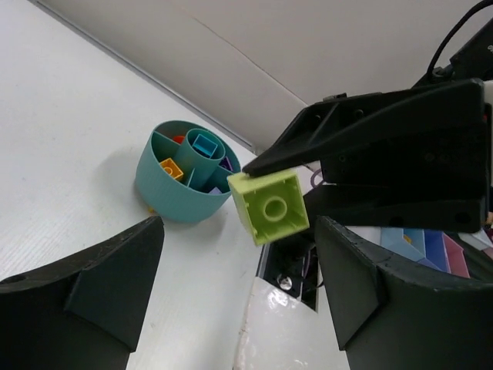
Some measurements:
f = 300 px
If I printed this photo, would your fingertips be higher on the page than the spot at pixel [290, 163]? no
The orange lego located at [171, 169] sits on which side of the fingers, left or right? left
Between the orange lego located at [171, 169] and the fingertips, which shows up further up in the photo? the orange lego located at [171, 169]
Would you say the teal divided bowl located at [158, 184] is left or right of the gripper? left
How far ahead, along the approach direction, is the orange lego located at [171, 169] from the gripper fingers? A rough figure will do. 21 cm
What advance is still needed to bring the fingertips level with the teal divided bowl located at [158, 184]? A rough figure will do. 18 cm
